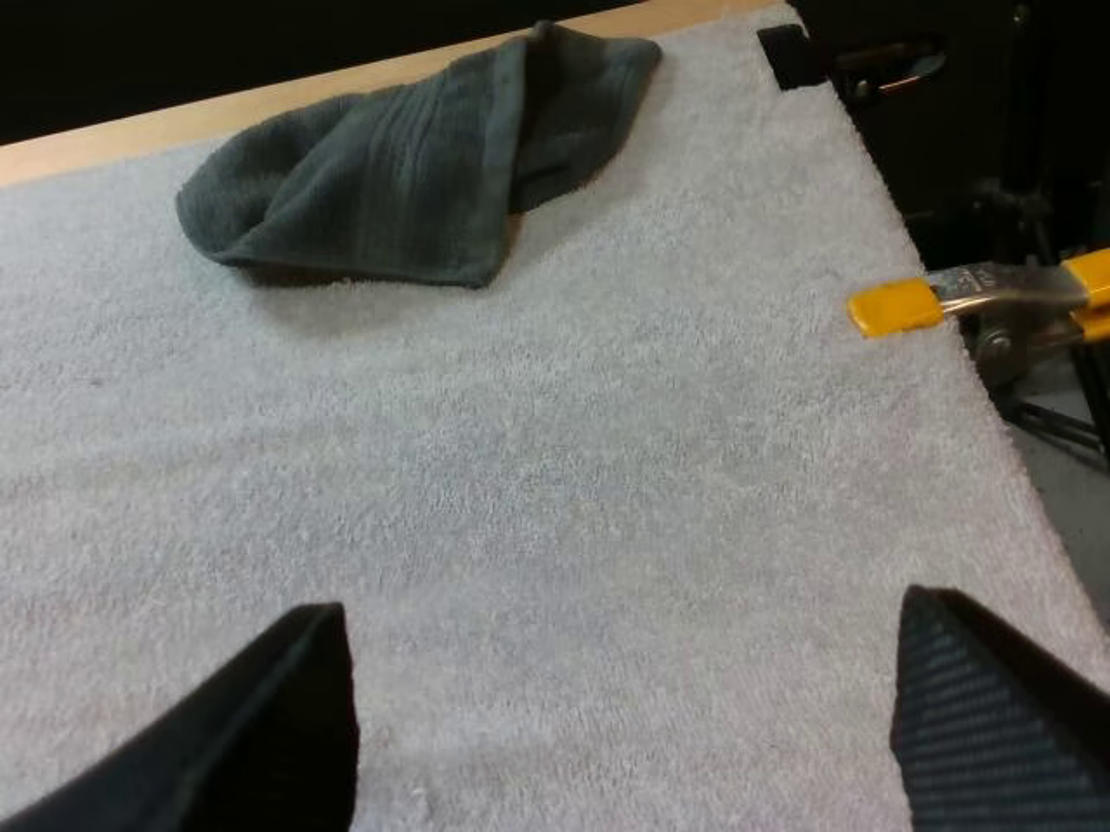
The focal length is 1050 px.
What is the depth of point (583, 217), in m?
0.551
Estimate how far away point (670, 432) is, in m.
0.439
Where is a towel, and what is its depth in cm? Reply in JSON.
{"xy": [394, 182], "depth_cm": 52.7}
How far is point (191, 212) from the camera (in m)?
0.554
